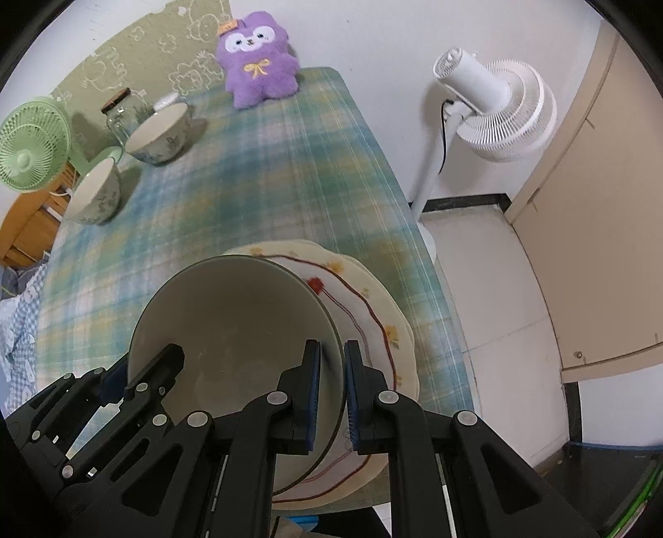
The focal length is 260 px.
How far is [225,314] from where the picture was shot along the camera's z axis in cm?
15.1

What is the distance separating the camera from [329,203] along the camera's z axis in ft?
0.861

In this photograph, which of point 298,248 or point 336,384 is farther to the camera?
point 298,248

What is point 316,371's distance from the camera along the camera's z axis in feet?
0.314

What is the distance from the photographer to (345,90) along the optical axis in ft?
1.192

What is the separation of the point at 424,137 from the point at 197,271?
31.46 inches

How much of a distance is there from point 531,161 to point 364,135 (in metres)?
0.992

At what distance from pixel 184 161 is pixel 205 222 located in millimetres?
157

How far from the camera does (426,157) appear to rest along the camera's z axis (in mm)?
763

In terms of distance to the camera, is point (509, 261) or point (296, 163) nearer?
point (296, 163)

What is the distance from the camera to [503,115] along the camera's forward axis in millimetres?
347

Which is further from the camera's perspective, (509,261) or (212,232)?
(509,261)

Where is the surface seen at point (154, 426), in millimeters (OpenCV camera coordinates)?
(-68, 55, 70)

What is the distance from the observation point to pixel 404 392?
152 millimetres

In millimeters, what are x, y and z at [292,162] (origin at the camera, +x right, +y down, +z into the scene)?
(-46, -153, 292)

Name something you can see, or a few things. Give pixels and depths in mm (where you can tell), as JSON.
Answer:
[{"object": "plates", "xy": [373, 297], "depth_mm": 177}, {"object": "beige door", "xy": [593, 207]}]

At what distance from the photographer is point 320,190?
10.64 inches

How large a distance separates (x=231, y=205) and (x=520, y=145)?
20.81 inches
